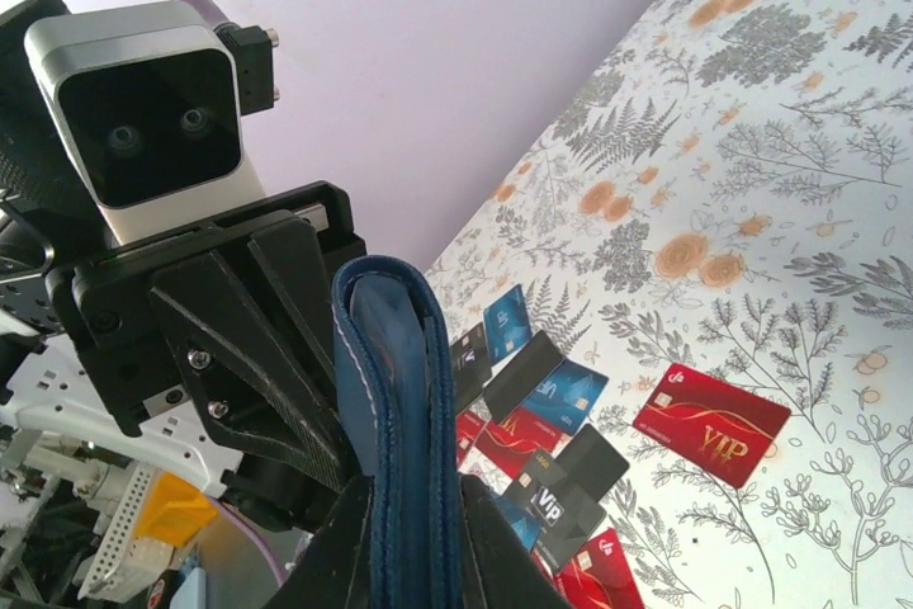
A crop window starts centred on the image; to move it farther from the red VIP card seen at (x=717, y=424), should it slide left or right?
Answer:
Left
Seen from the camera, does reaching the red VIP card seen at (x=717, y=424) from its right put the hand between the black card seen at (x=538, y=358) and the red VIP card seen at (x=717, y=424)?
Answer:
No
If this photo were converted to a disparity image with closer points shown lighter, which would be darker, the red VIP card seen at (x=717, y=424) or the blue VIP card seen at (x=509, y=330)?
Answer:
The blue VIP card
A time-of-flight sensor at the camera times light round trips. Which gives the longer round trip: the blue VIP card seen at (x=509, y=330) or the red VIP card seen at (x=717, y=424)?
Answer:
The blue VIP card
